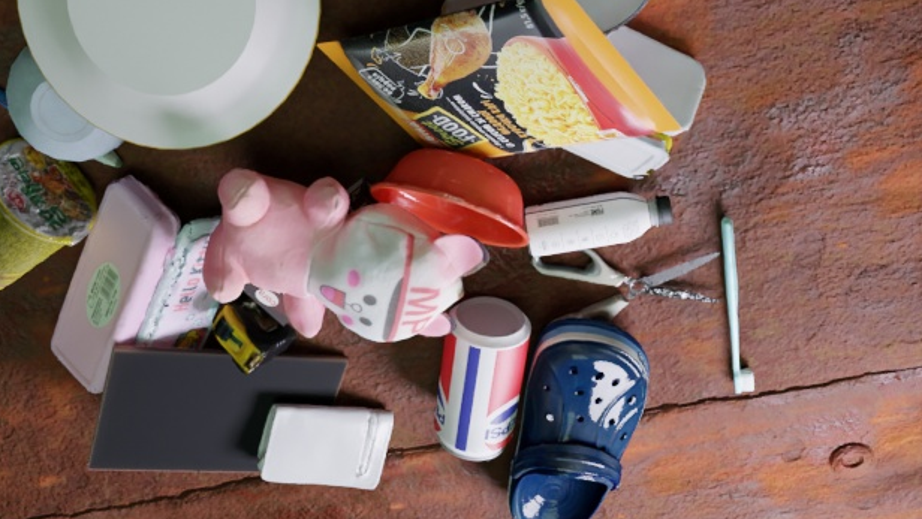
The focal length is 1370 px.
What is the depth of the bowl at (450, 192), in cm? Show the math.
Edges: (370, 190), (526, 231)
Physical size: about 12.6 cm
Size in pixels = sqrt((526 - 370)^2 + (231 - 190)^2) = 161 px
Depth = focal length * physical size / size in pixels = 1370 * 12.6 / 161 = 107.2 cm
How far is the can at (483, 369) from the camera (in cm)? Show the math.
Edges: (493, 297), (466, 460)
Physical size: about 14.2 cm
Size in pixels = sqrt((493 - 466)^2 + (460 - 297)^2) = 165 px
Depth = focal length * physical size / size in pixels = 1370 * 14.2 / 165 = 117.9 cm
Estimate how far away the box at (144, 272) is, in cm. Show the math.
Edges: (166, 207), (92, 394)
Physical size: about 17.3 cm
Size in pixels = sqrt((166 - 92)^2 + (394 - 207)^2) = 201 px
Depth = focal length * physical size / size in pixels = 1370 * 17.3 / 201 = 117.9 cm
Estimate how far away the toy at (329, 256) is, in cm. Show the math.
Edges: (218, 194), (461, 296)
Physical size: about 20.7 cm
Size in pixels = sqrt((461 - 218)^2 + (296 - 194)^2) = 264 px
Depth = focal length * physical size / size in pixels = 1370 * 20.7 / 264 = 107.4 cm
